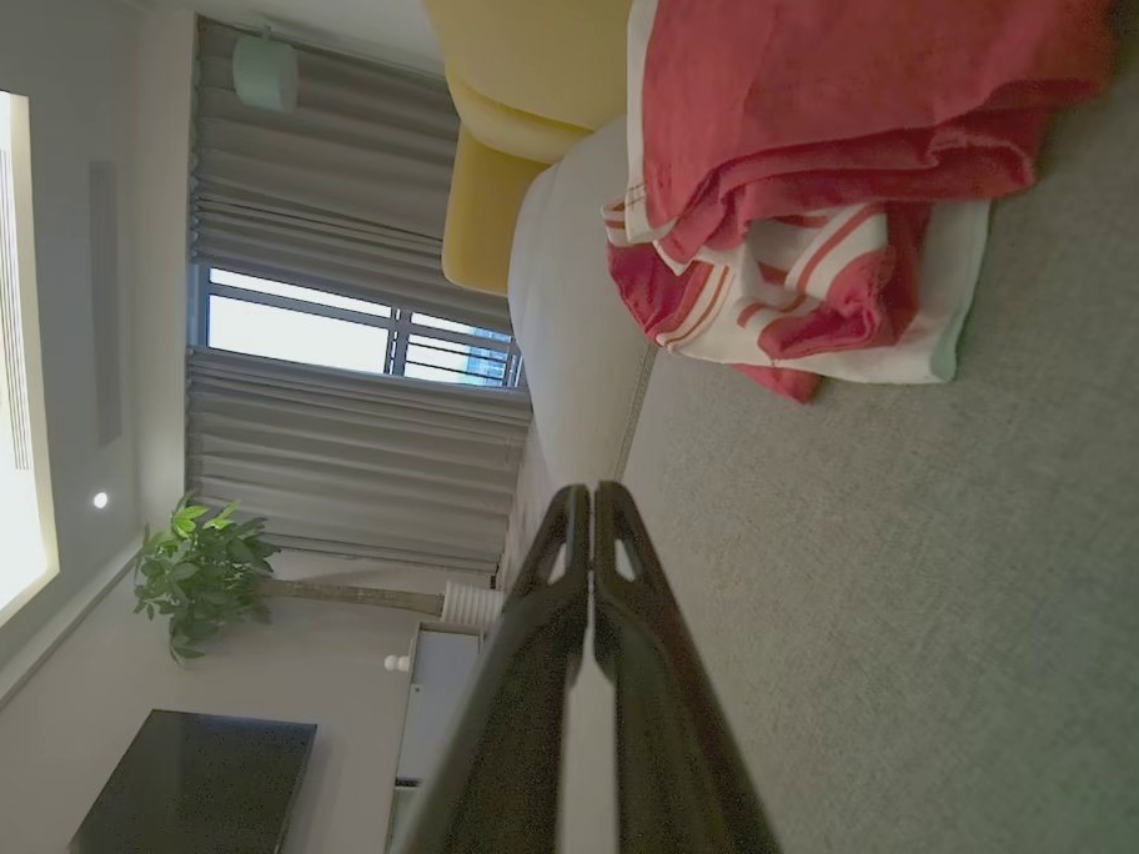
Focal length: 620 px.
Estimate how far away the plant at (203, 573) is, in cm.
315.4
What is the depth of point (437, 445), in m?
3.942
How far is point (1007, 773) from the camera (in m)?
0.126
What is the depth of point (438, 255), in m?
3.516
